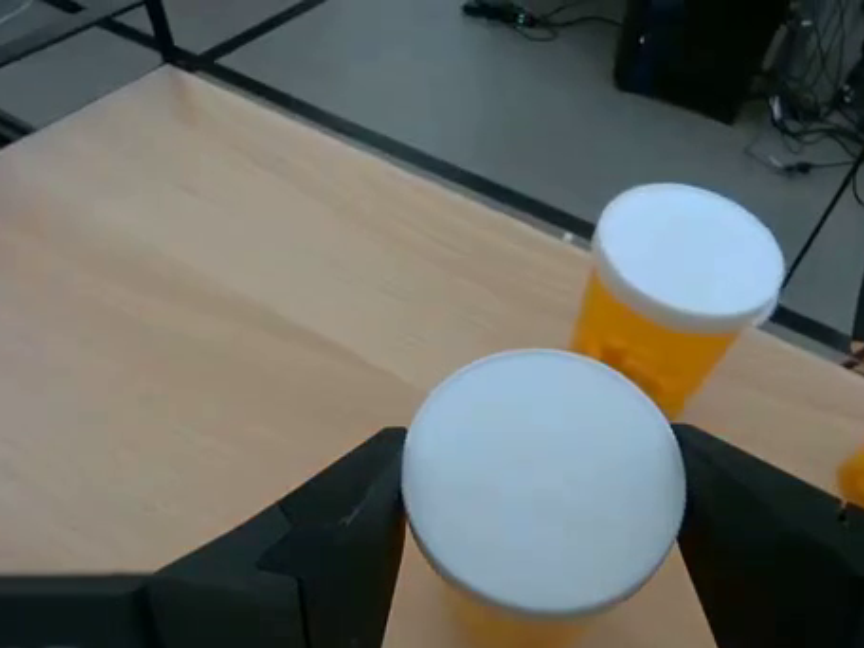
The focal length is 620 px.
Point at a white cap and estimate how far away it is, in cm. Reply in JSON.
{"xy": [540, 480], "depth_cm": 9.1}
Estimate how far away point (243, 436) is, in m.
0.174
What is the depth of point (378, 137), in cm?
192.9
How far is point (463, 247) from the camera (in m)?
0.229
